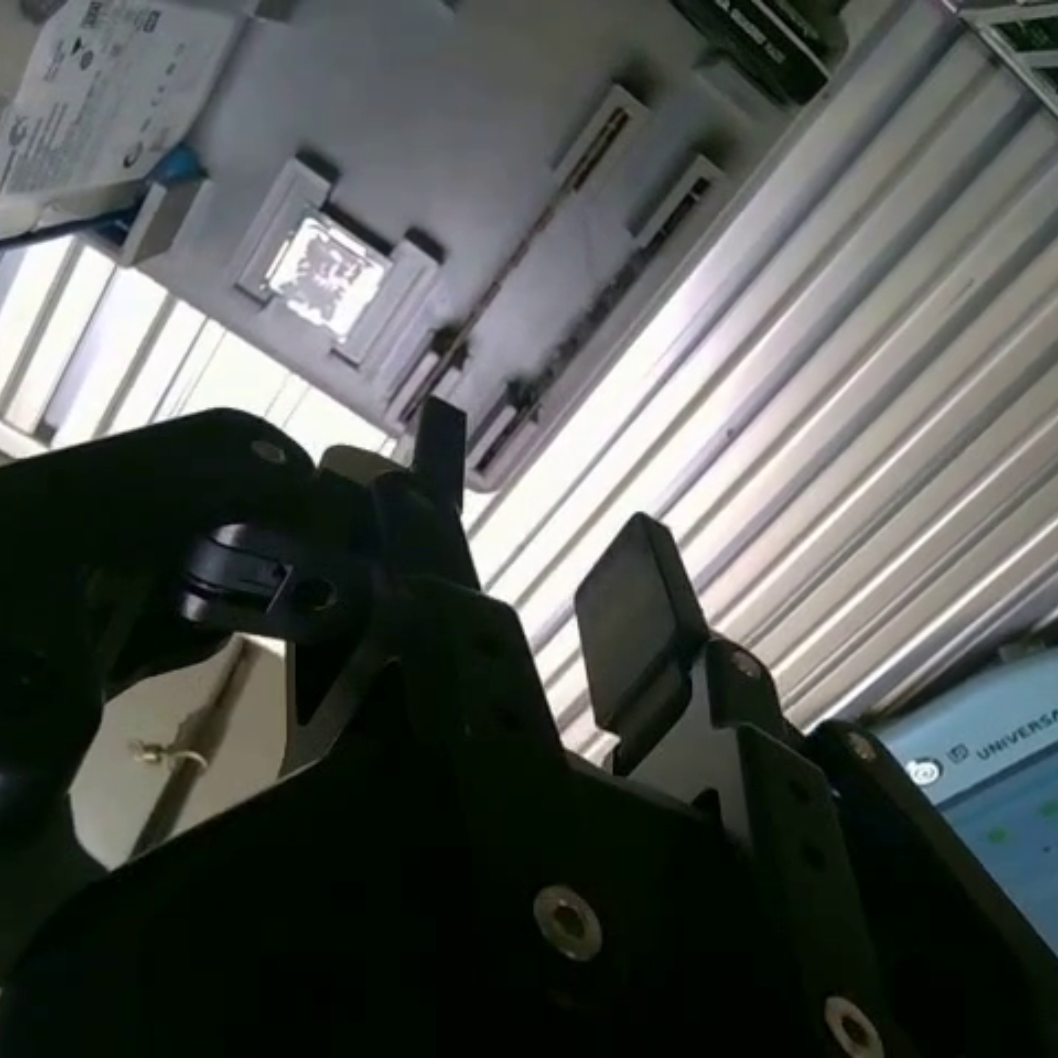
the square silver processor chip width estimate:
1.4 inches.
viewer distance to the square silver processor chip:
12.7 inches.
